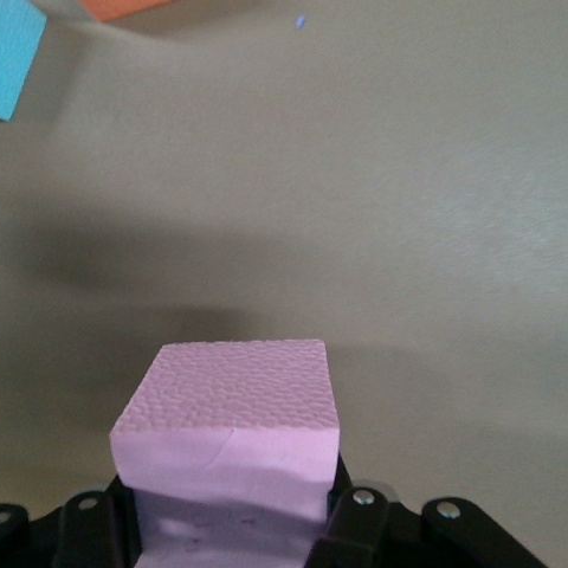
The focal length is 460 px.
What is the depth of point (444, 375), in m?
0.241
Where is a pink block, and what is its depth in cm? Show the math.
Location: (225, 438)
Endpoints: (114, 458), (338, 452)
Size in pixels = √((338 - 114)² + (458 - 452)²) = 224 px
Real size ≈ 5.7 cm
Distance = focal length · real size / size in pixels = 460 · 5.7 / 224 = 11.7 cm
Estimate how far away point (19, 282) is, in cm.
26.4
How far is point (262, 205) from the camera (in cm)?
24.3
